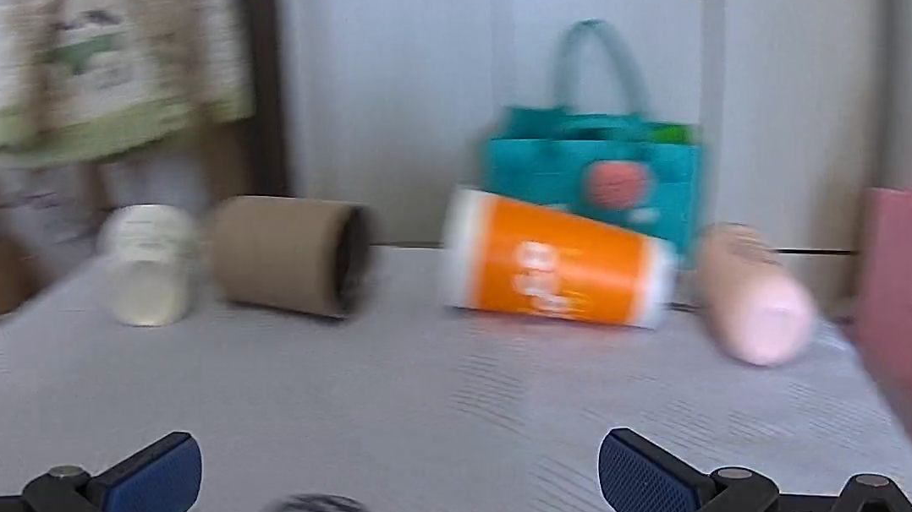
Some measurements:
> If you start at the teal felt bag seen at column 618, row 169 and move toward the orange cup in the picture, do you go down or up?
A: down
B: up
A
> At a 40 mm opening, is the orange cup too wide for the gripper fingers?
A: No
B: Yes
B
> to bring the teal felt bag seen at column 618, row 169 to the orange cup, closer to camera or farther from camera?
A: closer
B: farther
A
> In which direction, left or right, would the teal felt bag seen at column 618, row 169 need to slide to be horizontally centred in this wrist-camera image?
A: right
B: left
B
